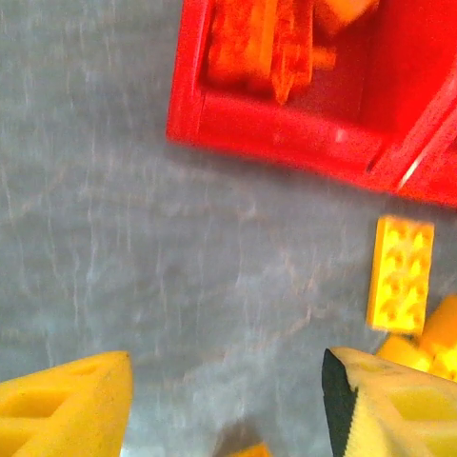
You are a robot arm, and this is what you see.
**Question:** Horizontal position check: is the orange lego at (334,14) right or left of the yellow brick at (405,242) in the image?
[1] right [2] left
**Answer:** [2]

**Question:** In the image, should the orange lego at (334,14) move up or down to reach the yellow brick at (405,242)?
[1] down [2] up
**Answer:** [1]

